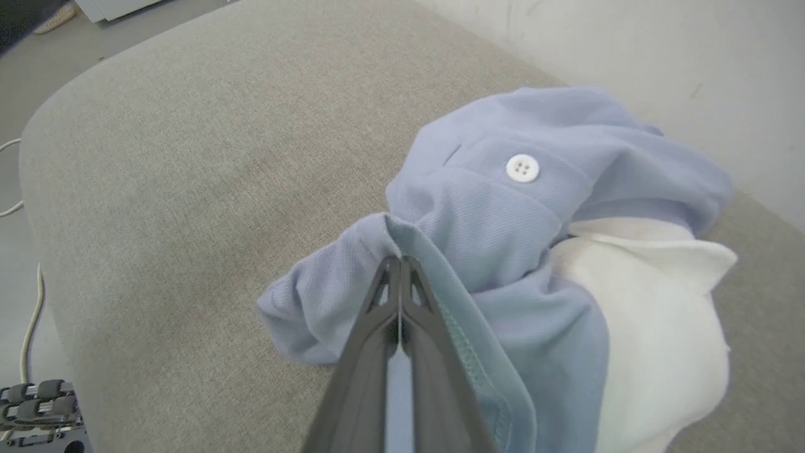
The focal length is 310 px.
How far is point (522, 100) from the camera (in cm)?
17.4
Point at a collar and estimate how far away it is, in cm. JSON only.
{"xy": [648, 315], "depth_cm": 13.0}
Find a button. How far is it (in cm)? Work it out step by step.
Pixel: (522, 168)
Opposite edges: (506, 168), (539, 168)
Apparent size = 539 − 506 = 33 px
Real size ≈ 1.3 cm
Depth = focal length × real size / apparent size = 310 × 1.3 / 33 = 12.2 cm
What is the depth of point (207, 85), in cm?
30.1
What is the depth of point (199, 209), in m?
0.225
